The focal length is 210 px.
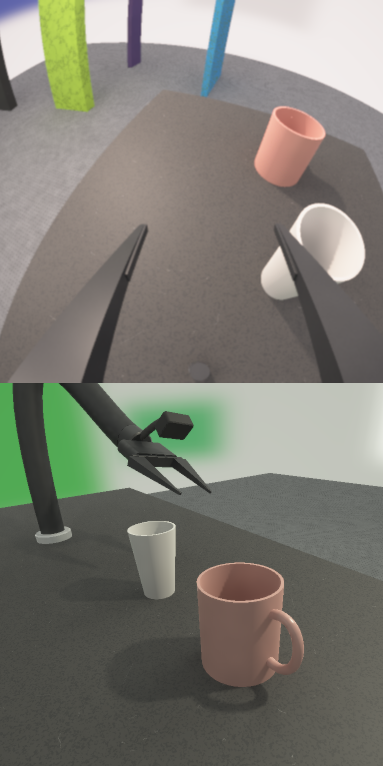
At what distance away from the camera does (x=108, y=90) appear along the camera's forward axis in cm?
209.8

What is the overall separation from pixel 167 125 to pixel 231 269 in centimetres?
30.4

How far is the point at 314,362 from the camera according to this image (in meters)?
0.159

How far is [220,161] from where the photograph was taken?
36.0cm

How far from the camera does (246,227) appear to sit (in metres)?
0.278

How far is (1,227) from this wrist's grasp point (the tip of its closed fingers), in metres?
1.529

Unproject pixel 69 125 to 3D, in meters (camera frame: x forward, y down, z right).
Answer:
(1.649, -0.596, -1.129)

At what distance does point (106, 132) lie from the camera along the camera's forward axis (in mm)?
1587

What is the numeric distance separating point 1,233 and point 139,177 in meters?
1.329

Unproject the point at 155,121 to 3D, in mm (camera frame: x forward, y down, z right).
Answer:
(425, -147, -79)

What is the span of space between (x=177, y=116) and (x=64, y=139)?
4.962ft

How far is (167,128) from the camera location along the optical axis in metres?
0.411

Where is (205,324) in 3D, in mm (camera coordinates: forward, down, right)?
(196, 144, 11)

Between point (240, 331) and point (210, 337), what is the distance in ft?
0.111

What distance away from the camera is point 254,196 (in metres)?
0.316

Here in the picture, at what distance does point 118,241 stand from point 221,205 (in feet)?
0.496

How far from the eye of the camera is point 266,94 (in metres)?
2.387

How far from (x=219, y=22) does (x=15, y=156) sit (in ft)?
7.035

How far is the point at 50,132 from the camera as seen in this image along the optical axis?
1.578m
